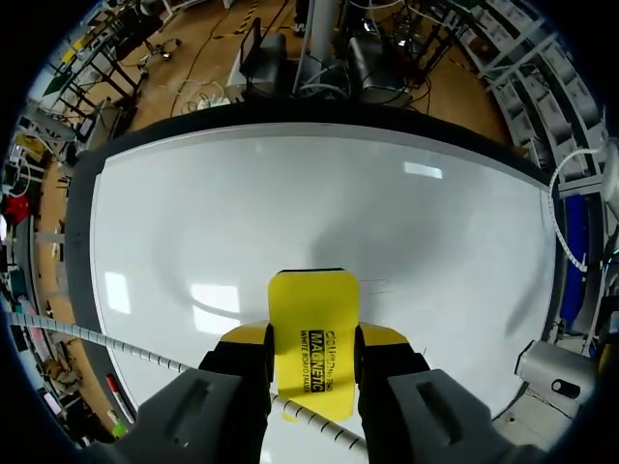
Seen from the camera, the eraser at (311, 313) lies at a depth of 9.5 centimetres.
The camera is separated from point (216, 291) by 17.0 centimetres.
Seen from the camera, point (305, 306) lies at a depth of 9.6 centimetres.
